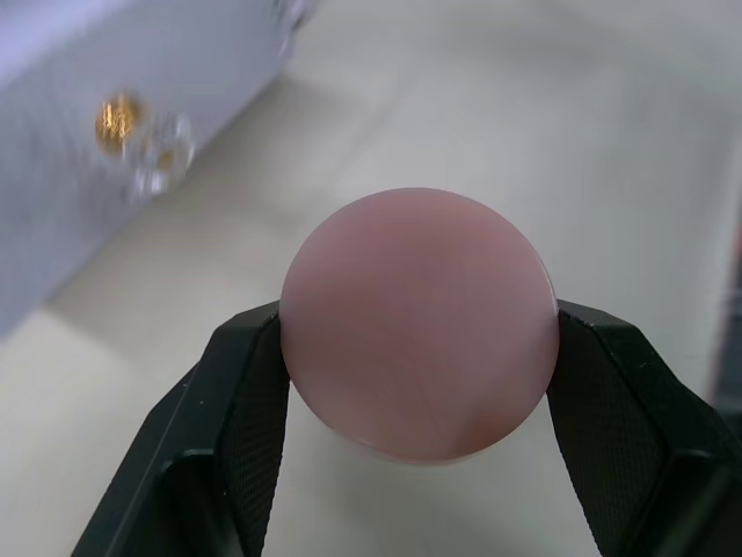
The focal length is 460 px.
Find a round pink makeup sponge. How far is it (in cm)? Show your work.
Position in the image: (421, 327)
Endpoints: (290, 267), (550, 379)
Apparent size = √((550 − 290)² + (379 − 267)²) = 283 px
Actual size ≈ 5.1 cm
Distance = focal length × actual size / apparent size = 460 × 5.1 / 283 = 8.3 cm
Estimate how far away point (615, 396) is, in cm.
6.4
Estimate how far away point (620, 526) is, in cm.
6.3
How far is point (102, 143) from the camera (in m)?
0.117
